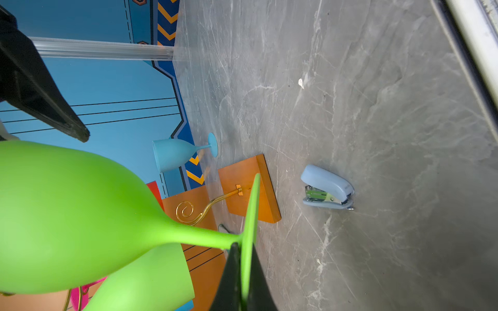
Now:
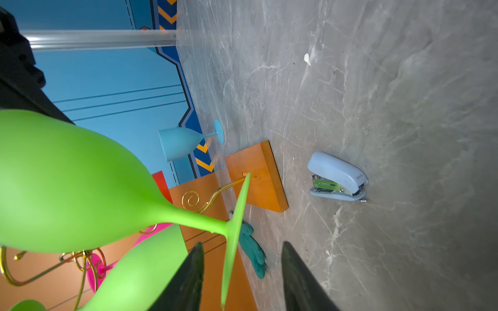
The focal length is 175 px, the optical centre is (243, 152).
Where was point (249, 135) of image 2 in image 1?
[244, 148]
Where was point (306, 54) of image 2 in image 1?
[300, 79]
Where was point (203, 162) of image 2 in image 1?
[193, 174]
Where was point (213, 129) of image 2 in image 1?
[206, 141]
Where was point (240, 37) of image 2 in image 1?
[239, 59]
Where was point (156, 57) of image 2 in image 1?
[152, 70]
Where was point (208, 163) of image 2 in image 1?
[199, 175]
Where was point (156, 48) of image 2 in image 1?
[152, 61]
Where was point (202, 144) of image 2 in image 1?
[194, 156]
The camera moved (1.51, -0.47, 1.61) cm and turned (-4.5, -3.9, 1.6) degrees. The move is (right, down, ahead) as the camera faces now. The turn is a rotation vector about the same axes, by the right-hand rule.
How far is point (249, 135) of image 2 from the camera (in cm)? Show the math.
Same point in image 1: (244, 148)
Lens distortion: small
Corrected for the turn = (244, 148) rotated by (4.5, 3.9, -1.6) degrees = (256, 134)
Shift in x = 256 − 249 = 7 px, too small to triangulate
Depth by eye ≈ 37.3 cm
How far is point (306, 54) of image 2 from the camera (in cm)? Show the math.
Same point in image 1: (300, 79)
Lens distortion: small, but non-square pixels can throw off triangulation
Depth by eye ≈ 20.0 cm
